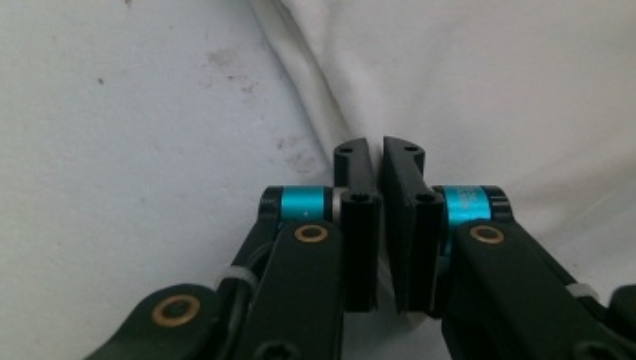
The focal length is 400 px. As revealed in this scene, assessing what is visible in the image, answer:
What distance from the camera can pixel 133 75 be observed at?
0.444ft

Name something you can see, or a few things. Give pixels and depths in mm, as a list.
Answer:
- cloth (518, 68): 137 mm

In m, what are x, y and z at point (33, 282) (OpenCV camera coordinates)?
(-0.070, 0.025, 0.102)

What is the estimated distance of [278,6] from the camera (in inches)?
5.76

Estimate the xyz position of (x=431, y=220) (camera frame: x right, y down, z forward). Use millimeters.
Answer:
(22, 8, 75)

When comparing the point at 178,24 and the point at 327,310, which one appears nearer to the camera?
the point at 327,310

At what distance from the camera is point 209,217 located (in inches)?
4.37

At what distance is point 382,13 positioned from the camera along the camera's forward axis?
14.2 centimetres

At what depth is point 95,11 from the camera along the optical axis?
150 mm

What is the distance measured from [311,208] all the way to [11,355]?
77 mm

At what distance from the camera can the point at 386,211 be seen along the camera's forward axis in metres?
0.094

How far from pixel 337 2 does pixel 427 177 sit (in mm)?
78

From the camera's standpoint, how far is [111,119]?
0.415 feet

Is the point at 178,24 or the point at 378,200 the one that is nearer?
the point at 378,200

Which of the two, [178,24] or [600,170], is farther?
[178,24]

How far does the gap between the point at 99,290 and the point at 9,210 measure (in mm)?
36

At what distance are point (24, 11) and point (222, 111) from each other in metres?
0.089

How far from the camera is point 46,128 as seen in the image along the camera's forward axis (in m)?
0.124
